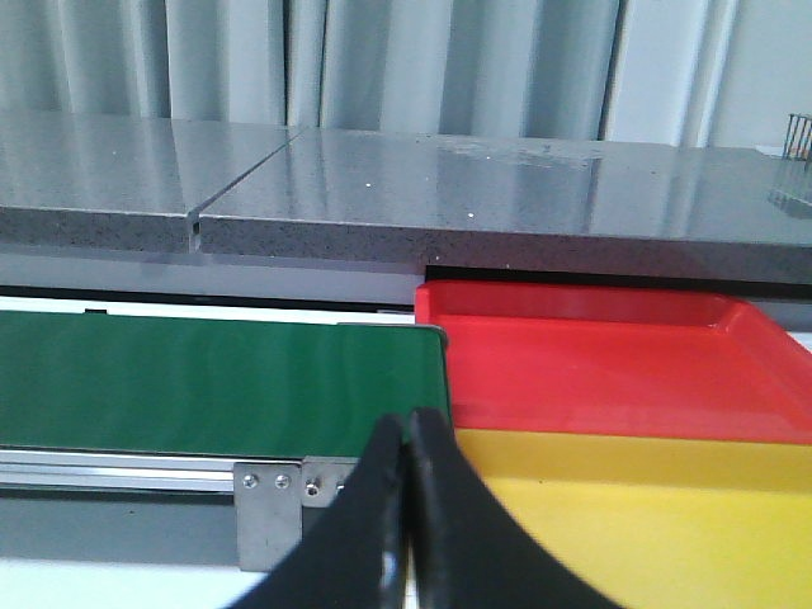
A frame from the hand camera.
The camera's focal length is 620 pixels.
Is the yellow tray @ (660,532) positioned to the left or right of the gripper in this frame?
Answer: Right.
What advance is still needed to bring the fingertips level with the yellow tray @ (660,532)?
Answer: Approximately 19.2 cm.
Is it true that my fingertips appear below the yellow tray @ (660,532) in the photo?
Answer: No.
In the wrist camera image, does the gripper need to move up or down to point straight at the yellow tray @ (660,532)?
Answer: Down.
